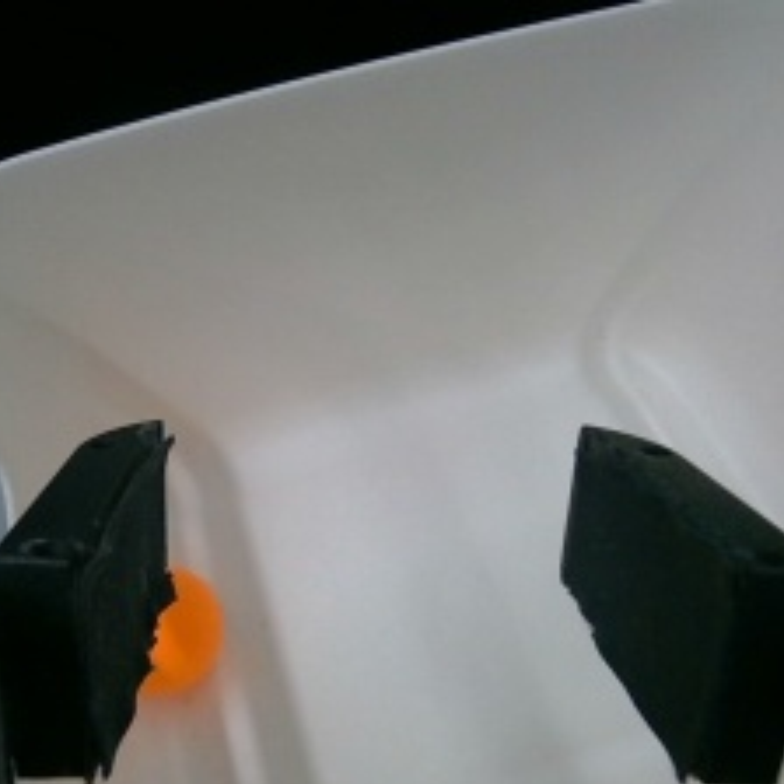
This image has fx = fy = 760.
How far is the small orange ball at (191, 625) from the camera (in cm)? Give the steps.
Physical span ≈ 3.8 cm
Opposite edges: (175, 691), (203, 579)
Span in the image = sqrt((203 - 175)^2 + (691 - 579)^2) = 115 px
Depth = focal length * physical span / span in the image = 760 * 3.8 / 115 = 25.1 cm
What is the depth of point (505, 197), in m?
0.247
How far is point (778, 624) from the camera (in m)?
0.069
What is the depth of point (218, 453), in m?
0.300
